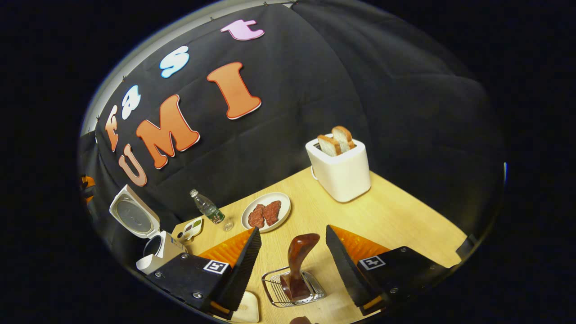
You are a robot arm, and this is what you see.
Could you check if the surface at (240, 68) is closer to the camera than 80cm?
yes
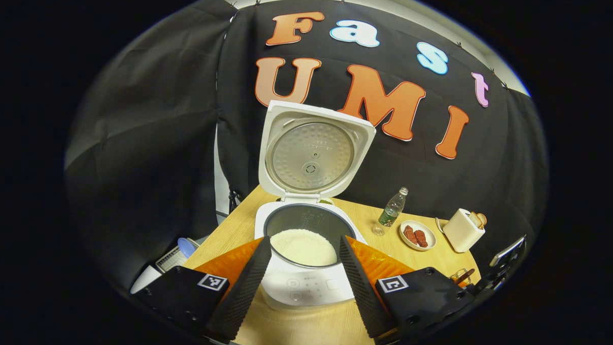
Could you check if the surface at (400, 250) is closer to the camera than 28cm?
no
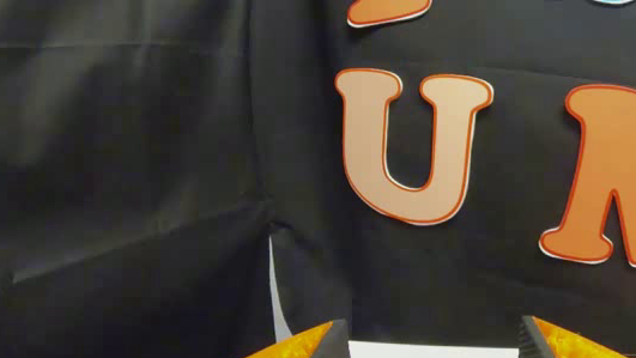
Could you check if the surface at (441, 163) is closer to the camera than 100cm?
yes
